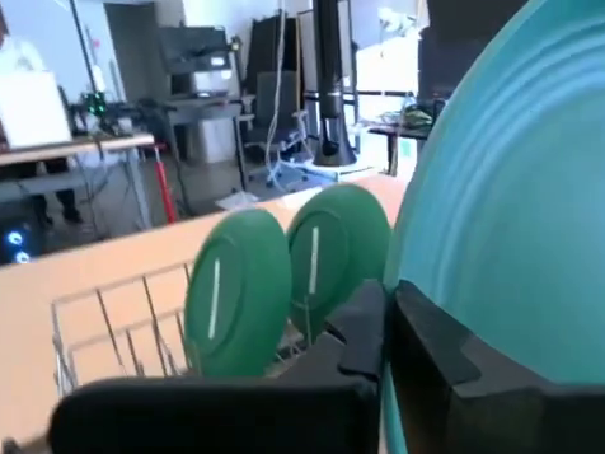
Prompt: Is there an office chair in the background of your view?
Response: Yes, there is.

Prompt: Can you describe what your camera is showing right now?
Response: A gripper holds a light-blue plate beside a wire rack with two green oval objects marked with white stripes, on a wooden table in a cluttered workspace.

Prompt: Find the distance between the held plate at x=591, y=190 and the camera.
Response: roughly 0.13m

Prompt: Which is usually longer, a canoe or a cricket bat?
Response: A canoe.

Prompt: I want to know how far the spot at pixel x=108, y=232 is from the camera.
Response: roughly 3.30m

